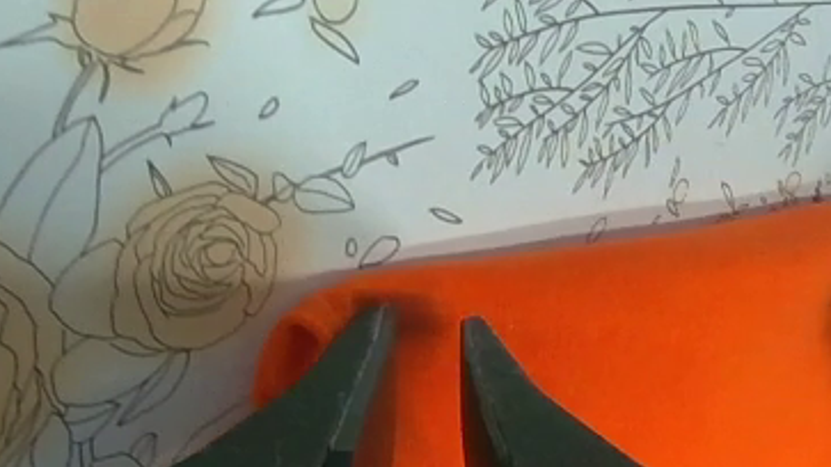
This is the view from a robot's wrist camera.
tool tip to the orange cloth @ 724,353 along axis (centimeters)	3
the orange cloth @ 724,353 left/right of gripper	right
